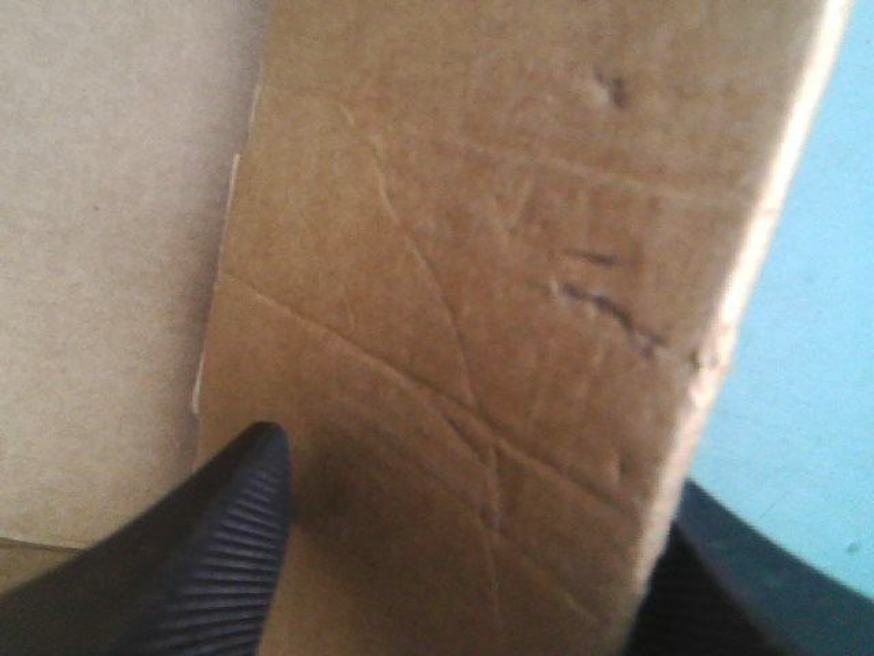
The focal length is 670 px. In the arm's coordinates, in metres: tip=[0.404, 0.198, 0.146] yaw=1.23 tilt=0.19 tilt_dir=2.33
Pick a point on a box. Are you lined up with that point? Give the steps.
Box: at (519, 274)
Where the gripper would land: (443, 473)
Offset right in the picture ≈ 0.007 m
Offset up in the picture ≈ 0.040 m
Picture right, in the arm's axes = (cos(yaw), sin(yaw)) = (cos(1.23), sin(1.23)) = (0.334, 0.942)
Picture up, in the arm's axes = (-sin(yaw), cos(yaw)) = (-0.942, 0.334)
Move = offset right × picture right + offset up × picture up = 0.007 × (0.334, 0.942) + 0.040 × (-0.942, 0.334) = (-0.035, 0.020) m
Target = tip + move = (0.404, 0.198) + (-0.035, 0.020) = (0.369, 0.218) m
Length of the move = √((-0.035)² + 0.020²) = 0.040 m
Lined up (within 0.02 m)? 0.040 ≥ 0.02, so no
